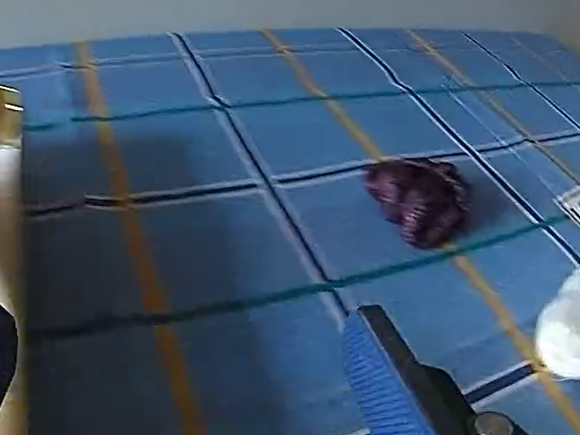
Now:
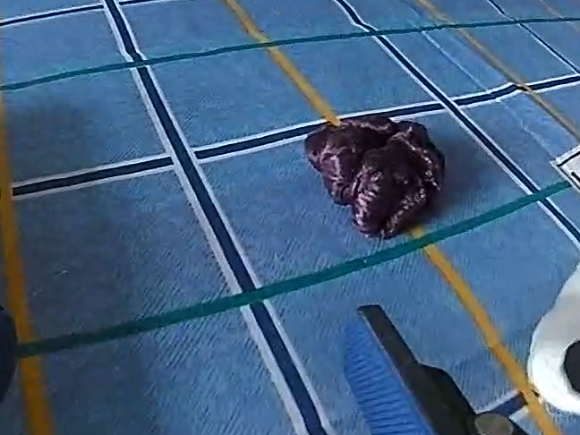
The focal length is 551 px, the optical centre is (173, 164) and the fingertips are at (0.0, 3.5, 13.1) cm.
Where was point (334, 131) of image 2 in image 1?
[384, 167]
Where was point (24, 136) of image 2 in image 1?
[134, 158]
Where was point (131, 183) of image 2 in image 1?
[227, 200]
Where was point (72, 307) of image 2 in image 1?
[193, 288]
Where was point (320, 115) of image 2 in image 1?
[372, 156]
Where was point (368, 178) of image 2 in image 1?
[412, 203]
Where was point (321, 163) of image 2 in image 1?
[375, 191]
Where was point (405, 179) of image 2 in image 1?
[441, 204]
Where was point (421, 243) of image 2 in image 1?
[452, 253]
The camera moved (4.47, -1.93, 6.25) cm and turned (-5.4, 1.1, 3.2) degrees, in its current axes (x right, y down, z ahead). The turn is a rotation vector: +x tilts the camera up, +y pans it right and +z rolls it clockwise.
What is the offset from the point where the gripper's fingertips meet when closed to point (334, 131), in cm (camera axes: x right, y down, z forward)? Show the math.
In image 1: (384, 167)
Lens distortion: too large to triangulate
Estimated depth ≈ 23.0 cm
Right of the camera ≈ 6.9 cm
Down from the camera ≈ -1.5 cm
From the fingertips = (right, down, depth) - fingertips = (6.9, -1.5, 23.0) - (0.0, 3.5, 13.1) = (6.9, -5.0, 9.9) cm
Is that point where the fingertips would close? no
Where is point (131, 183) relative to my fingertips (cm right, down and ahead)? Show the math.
In image 1: (227, 200)
Lens distortion: small
With the camera's turn undone = (227, 200) rotated by (5.4, -1.1, -3.2) degrees = (217, 145)
Disparity in x = 217 - 131 = 86 px
Pixels from centre = 217 - 173 = 44 px
Depth = (focal length * move right - pixels from centre * move ahead) / disparity = (551 * 4.47 - 44 * 6.25) / 86 = (2462.97 - 275) / 86 = 2187.97 / 86 = 25.4 cm
Right of the camera = (x - centre x) * depth / focal length = (131 - 173) * 25.4 / 551 = -1.9 cm
Down from the camera = (y - centre y) * depth / focal length = (183 - 164) * 25.4 / 551 = 0.9 cm
From the fingertips = (right, down, depth) - fingertips = (-1.9, 0.9, 25.4) - (0.0, 3.5, 13.1) = (-1.9, -2.6, 12.3) cm
Is that point where the fingertips would close? no
